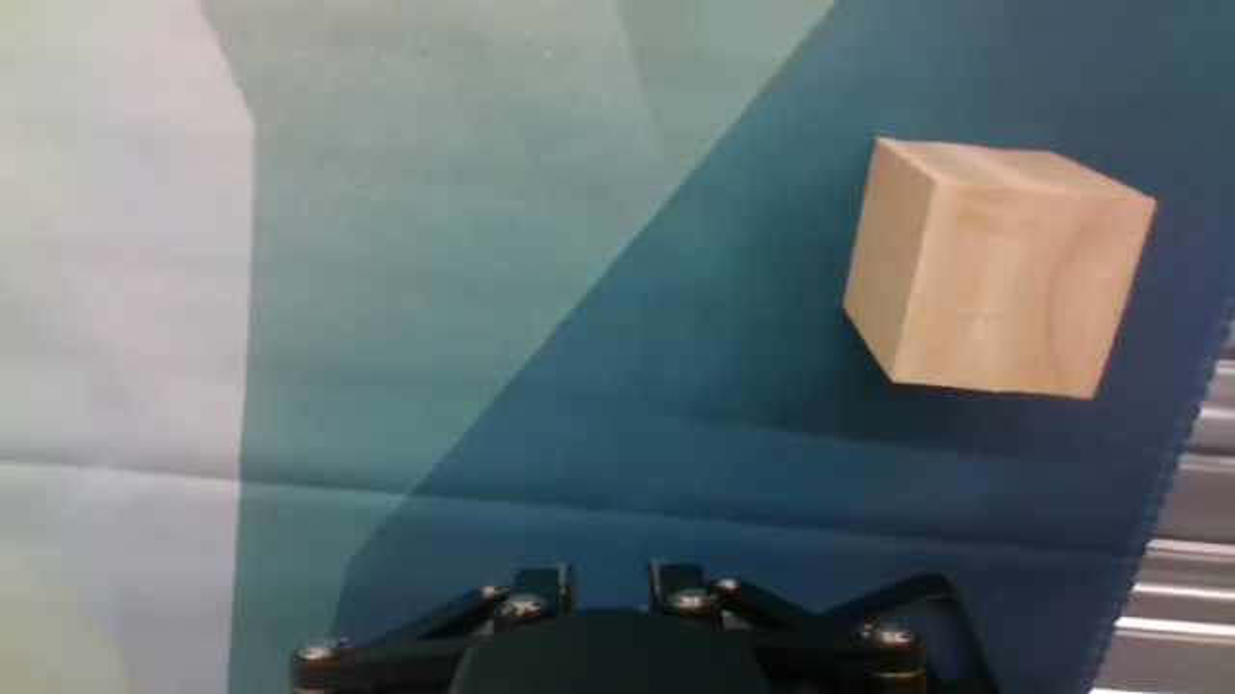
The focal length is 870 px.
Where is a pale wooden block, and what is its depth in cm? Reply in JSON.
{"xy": [1000, 232], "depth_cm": 23.1}
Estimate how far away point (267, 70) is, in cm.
27.1
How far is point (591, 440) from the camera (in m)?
0.324
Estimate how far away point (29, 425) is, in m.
0.320
